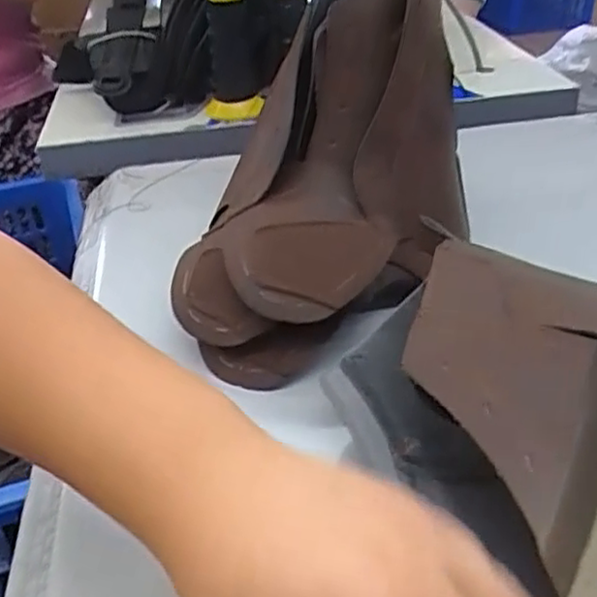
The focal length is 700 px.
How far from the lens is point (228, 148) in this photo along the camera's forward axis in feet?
2.113

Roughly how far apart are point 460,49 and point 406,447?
633 mm

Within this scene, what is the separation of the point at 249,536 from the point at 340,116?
34.7 centimetres

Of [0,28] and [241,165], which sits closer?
[241,165]

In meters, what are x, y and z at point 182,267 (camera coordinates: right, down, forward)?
(-0.071, -0.019, 0.433)

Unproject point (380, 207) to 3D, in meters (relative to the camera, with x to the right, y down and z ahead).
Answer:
(0.049, -0.054, 0.413)

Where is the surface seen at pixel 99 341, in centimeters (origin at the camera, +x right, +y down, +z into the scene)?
(-7.7, 1.7, 27.3)

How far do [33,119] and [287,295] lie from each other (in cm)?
81.8

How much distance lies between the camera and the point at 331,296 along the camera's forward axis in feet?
1.241

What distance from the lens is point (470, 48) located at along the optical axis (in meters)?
0.819

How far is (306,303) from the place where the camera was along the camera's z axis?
14.98 inches

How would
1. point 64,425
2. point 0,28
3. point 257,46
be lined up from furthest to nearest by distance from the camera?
point 0,28, point 257,46, point 64,425

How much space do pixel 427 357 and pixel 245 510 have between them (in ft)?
0.359

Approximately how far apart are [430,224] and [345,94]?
0.136 m

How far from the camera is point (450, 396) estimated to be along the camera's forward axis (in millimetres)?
288

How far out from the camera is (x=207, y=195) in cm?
58.3

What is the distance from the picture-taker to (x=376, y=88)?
0.471 metres

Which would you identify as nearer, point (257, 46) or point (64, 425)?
point (64, 425)

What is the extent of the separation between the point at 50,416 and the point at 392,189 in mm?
234

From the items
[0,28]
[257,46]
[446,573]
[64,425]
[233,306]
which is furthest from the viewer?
[0,28]

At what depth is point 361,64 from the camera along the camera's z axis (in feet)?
1.514

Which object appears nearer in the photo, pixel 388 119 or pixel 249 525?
pixel 249 525

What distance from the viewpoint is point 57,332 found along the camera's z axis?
27.1 cm
